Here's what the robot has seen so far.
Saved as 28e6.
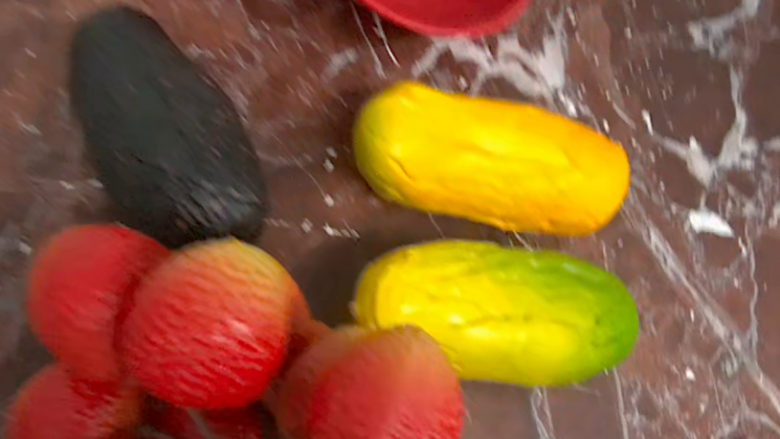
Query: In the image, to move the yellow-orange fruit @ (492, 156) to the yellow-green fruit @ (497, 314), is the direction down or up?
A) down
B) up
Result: A
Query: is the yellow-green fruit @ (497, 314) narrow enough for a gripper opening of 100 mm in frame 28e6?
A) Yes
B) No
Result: A
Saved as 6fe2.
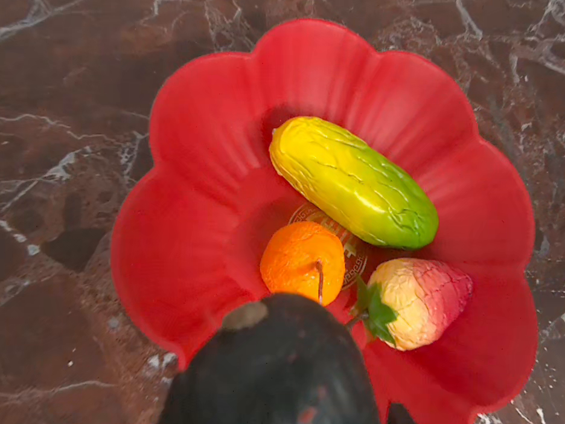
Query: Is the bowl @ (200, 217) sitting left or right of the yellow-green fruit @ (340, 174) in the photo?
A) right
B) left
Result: B
